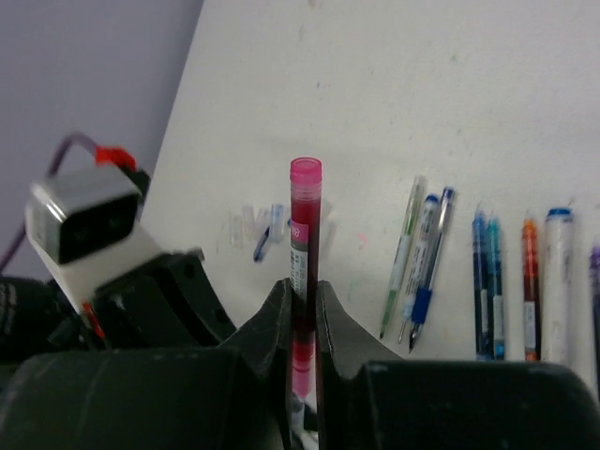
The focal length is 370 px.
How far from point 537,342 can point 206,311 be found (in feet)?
0.693

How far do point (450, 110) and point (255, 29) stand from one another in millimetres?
354

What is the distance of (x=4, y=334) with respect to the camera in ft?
0.662

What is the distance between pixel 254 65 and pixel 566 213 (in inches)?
17.11

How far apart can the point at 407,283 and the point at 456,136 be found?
13.0 cm

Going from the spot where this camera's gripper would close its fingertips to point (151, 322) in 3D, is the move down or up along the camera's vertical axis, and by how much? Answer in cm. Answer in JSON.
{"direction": "down", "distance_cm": 2.7}

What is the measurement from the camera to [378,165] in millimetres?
354

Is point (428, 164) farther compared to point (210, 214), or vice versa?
point (210, 214)

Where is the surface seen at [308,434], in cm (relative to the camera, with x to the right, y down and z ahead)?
(0.1, 10.0, 18.0)

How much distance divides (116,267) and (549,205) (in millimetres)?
279

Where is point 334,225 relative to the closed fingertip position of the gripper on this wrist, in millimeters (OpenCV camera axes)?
(29, -23, 228)

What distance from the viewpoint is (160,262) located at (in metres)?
0.200

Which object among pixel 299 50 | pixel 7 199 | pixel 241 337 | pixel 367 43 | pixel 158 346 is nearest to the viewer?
pixel 241 337

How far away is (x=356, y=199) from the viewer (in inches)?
14.31

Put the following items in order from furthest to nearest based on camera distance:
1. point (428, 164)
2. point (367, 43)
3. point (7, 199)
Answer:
point (7, 199)
point (367, 43)
point (428, 164)

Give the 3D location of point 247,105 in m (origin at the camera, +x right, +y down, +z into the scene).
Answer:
(-0.083, -0.175, 0.514)

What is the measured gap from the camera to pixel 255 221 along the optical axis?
460mm

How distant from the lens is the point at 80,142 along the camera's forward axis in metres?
0.619

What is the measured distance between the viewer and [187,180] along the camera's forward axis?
0.592 meters

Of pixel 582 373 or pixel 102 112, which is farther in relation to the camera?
pixel 102 112

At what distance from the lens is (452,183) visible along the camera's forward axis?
0.993 ft

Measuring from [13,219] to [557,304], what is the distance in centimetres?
72.6

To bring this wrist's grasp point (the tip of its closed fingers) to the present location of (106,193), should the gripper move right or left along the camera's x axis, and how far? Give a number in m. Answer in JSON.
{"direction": "left", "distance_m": 0.092}

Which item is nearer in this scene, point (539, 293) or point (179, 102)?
point (539, 293)

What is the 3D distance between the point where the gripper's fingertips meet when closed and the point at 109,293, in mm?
101

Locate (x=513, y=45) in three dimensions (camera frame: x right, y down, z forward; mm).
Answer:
(163, -147, 289)

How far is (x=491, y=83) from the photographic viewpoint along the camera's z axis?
295mm
